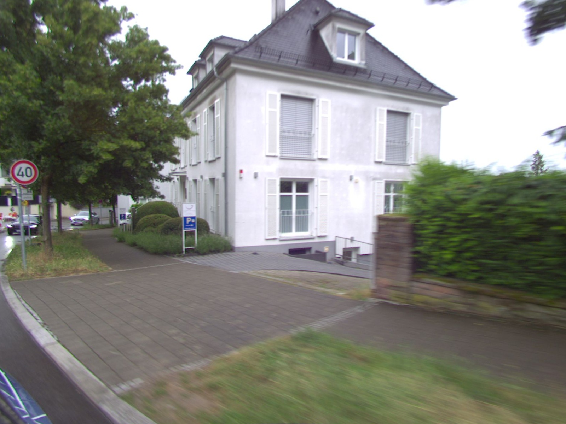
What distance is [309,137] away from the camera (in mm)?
13630

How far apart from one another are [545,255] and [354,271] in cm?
765

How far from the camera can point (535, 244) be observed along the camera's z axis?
437cm

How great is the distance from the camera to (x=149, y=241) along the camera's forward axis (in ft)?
43.2

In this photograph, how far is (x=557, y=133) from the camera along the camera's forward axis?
5.63 meters

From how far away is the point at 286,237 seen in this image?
13.5 metres

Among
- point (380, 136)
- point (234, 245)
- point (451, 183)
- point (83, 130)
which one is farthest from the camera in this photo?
point (380, 136)

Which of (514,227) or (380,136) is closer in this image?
(514,227)

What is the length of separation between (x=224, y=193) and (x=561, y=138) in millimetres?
10386

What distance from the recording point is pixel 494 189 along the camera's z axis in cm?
466

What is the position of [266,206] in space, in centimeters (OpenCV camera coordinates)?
(-61, -19, 1282)

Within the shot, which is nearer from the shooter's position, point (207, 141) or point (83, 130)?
point (83, 130)

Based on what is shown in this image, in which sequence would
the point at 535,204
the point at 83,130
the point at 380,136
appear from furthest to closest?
the point at 380,136 → the point at 83,130 → the point at 535,204

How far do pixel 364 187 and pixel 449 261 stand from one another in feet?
32.0

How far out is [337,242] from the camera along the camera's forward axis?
1440cm

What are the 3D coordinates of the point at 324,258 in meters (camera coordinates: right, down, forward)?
(1.55, 1.71, 13.28)

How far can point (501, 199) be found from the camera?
4657 millimetres

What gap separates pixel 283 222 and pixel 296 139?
3.13 meters

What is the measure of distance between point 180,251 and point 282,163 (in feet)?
15.5

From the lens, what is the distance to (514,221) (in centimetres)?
458

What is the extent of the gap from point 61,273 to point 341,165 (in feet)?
33.1

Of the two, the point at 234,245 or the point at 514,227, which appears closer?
the point at 514,227

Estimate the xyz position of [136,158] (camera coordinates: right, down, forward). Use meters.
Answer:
(-3.94, -1.40, 9.59)
